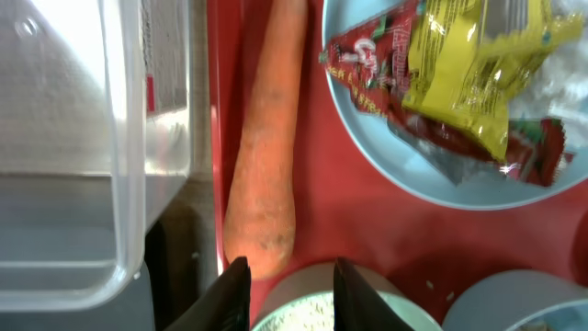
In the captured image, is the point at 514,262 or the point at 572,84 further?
the point at 514,262

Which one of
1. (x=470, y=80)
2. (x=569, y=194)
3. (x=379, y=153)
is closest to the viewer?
(x=470, y=80)

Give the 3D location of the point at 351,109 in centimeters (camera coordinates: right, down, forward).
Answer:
(3.0, -3.0, 15.6)

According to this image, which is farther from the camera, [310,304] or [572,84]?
[310,304]

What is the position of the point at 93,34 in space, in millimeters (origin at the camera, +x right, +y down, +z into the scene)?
(-107, -71, 158)

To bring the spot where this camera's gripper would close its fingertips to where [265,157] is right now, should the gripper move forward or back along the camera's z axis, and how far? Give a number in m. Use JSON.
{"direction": "forward", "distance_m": 0.049}

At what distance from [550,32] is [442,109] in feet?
0.140

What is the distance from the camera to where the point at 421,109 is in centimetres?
13.0

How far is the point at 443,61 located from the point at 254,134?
0.296 feet

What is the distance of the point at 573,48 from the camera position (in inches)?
4.55

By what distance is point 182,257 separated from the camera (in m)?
0.191

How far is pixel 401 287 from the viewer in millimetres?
198

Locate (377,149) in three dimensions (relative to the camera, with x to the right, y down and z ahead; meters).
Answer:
(0.045, -0.009, 0.164)

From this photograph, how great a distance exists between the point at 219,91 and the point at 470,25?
11.6 centimetres

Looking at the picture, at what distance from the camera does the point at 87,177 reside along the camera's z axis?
176mm

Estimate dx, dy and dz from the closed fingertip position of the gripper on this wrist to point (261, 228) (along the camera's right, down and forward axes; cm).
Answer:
(-1.5, -0.4, 4.9)

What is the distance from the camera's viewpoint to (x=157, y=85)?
0.408 feet

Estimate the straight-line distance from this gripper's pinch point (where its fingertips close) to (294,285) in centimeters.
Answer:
7.9

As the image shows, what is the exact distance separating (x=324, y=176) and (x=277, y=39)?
81 millimetres

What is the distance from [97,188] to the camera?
0.581 feet

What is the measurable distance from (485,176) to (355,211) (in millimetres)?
81

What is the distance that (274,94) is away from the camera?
0.142 m

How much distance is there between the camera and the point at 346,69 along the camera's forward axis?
0.139 meters

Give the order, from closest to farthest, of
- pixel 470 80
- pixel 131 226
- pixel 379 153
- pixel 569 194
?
pixel 131 226, pixel 470 80, pixel 379 153, pixel 569 194

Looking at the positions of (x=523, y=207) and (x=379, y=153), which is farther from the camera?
(x=523, y=207)

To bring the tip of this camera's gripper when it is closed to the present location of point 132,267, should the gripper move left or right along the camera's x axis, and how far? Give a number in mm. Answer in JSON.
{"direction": "left", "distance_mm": 48}

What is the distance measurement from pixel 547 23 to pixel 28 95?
0.802ft
